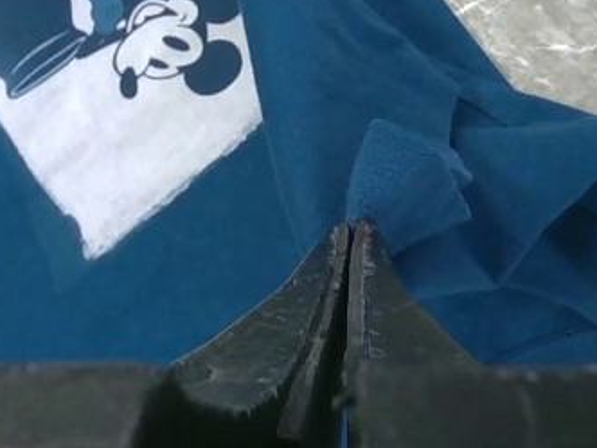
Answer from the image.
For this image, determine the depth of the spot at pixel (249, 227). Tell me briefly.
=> It's roughly 32 cm from the lens.
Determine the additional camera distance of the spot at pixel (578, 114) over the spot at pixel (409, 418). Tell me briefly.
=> The gap is 25 cm.
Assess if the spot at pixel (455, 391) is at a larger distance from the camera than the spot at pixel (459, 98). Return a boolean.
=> False
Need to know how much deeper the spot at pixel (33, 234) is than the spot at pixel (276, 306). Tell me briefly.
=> My estimate is 25 cm.
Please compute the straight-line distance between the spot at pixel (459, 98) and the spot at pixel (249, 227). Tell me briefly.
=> It's about 11 cm.
